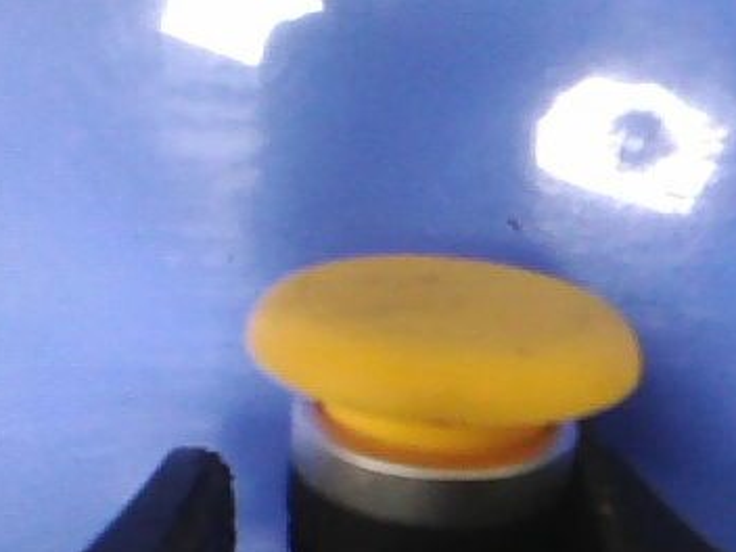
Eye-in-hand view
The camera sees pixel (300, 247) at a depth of 5.1 inches.
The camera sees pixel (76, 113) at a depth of 5.1 inches.
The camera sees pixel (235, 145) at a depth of 5.1 inches.
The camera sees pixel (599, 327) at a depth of 4.5 inches.
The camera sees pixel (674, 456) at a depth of 5.2 inches.
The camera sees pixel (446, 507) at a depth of 3.9 inches.
